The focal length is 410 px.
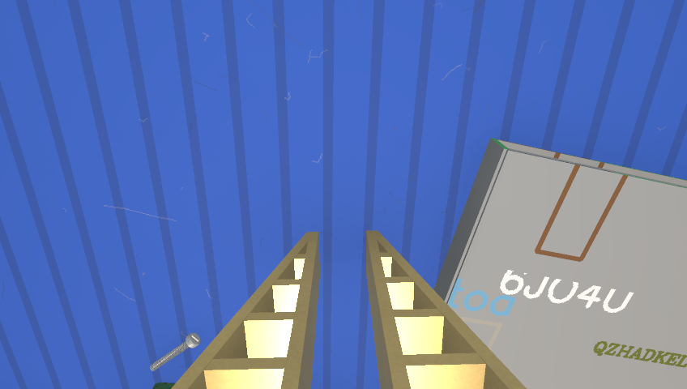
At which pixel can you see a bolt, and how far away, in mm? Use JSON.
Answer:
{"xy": [189, 342], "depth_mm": 165}

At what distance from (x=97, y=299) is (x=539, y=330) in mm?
173

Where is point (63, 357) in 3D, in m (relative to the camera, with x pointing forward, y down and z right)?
(0.175, 0.070, -0.120)

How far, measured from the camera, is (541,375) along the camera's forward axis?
0.541 feet

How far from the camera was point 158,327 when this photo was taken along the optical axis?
169 mm

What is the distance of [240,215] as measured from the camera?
0.487 ft

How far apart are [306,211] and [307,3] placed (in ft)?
0.23

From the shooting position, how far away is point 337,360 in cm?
17.8

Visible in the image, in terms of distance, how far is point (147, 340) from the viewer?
0.17 meters

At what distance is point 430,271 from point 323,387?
7.5 centimetres

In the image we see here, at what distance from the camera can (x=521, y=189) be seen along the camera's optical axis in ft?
0.43

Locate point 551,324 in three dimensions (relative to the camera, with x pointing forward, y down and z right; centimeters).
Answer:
(15.4, 4.9, 7.9)

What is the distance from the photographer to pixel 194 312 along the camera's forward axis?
16.6 centimetres

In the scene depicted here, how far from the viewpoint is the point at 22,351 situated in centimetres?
17.3
